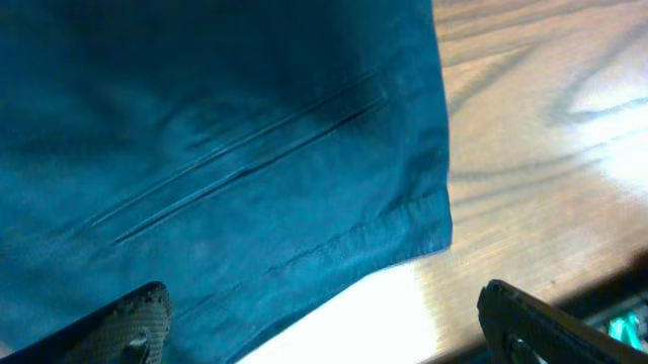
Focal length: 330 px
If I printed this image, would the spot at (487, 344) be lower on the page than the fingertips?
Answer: Yes.
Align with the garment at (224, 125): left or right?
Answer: Left.
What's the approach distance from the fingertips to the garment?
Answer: ~82 mm.
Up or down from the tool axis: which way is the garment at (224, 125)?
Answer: Up.
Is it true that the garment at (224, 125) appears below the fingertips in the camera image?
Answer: No.
